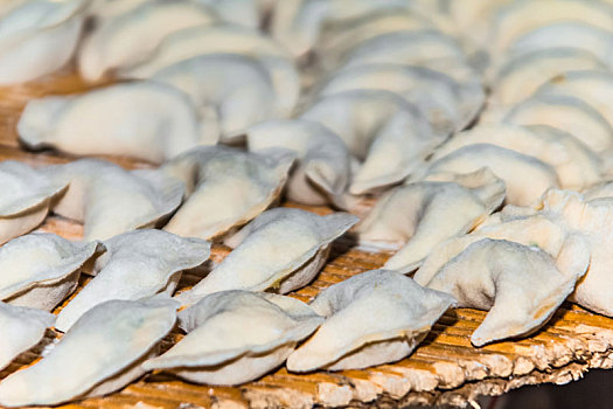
[request] How far does the camera sit from the dumpling @ (116, 122) (millimetres)? Return JSON.
[reply] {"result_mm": 562}
[request] How far would I have to move to get from the dumpling @ (116, 122) to pixel (105, 326) in a straight line (millimetres)? Return JSON.
[reply] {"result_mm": 160}
[request] camera to pixel (57, 320) distance pls
Report lengths in millimetres. Return JSON.
[reply] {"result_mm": 437}
[request] Estimate depth: pixel (105, 326). Report lengths in millimetres. Return JSON.
[reply] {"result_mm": 417}
[request] depth of pixel (554, 271)
Report lengths in millimetres. Return JSON.
[reply] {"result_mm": 451}
